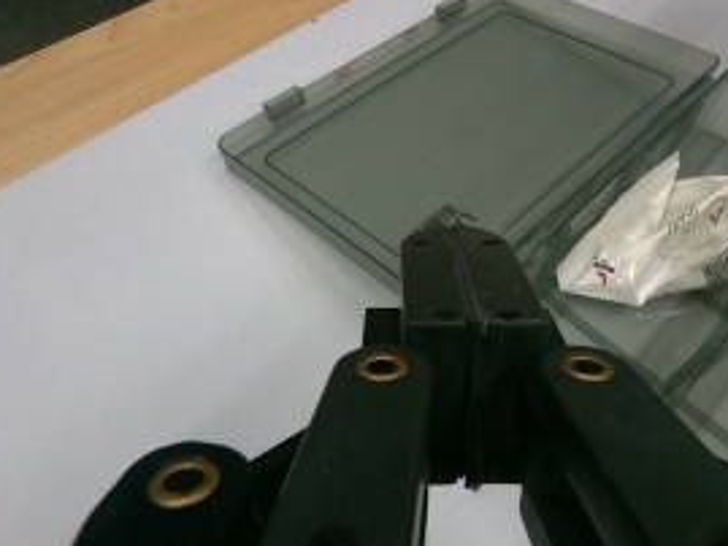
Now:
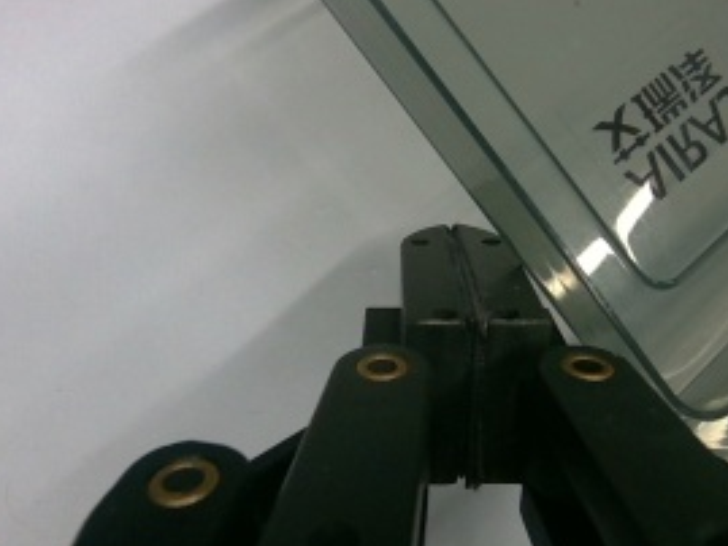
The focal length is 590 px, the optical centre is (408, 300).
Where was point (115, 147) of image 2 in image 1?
[200, 244]
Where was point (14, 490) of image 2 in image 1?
[162, 389]
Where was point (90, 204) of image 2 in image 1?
[190, 269]
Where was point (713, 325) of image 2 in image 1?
hidden
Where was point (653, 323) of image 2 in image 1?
hidden
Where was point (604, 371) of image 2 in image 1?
on the gripper
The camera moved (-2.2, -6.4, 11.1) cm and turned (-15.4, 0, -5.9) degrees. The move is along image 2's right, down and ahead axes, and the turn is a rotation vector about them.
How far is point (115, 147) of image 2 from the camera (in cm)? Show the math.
Same point in image 1: (200, 244)
Lens distortion: small
With the camera's turn undone = (200, 244) rotated by (15.4, 0, 5.9) degrees = (201, 52)
Parallax in y = 52 - 147 = -95 px
Pixels from centre = 52 - 300 = -248 px
Depth = (focal length · move down - pixels from centre · move ahead) / parallax = (590 · (-6.4) - (-248) · 11.1) / (-95) = (-3776 - (-2752.8)) / (-95) = -1023.2 / (-95) = 10.8 cm
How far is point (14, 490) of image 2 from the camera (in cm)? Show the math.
Same point in image 1: (162, 389)
Lens distortion: small
With the camera's turn undone = (162, 389) rotated by (15.4, 0, 5.9) degrees = (162, 204)
Parallax in y = 204 - 490 = -286 px
Pixels from centre = 204 - 300 = -96 px
Depth = (focal length · move down - pixels from centre · move ahead) / parallax = (590 · (-6.4) - (-96) · 11.1) / (-286) = (-3776 - (-1065.6)) / (-286) = -2710.4 / (-286) = 9.5 cm
